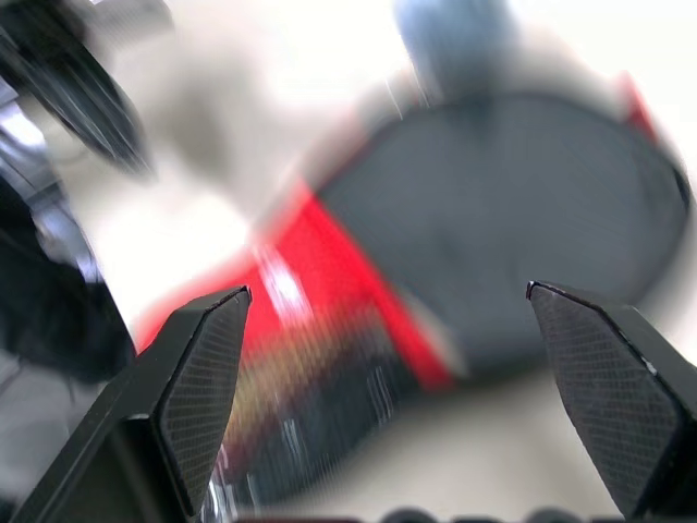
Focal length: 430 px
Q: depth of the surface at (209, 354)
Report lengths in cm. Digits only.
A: 7.7
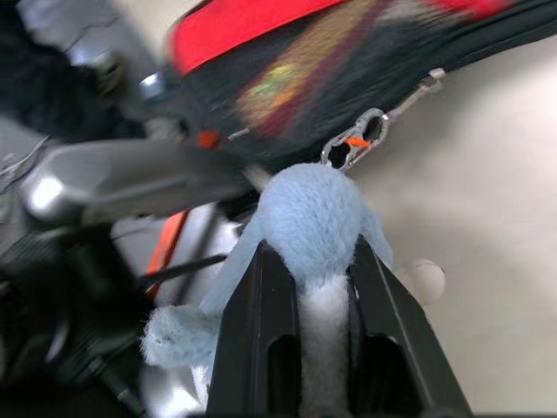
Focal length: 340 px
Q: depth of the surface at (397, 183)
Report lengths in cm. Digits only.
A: 16.1
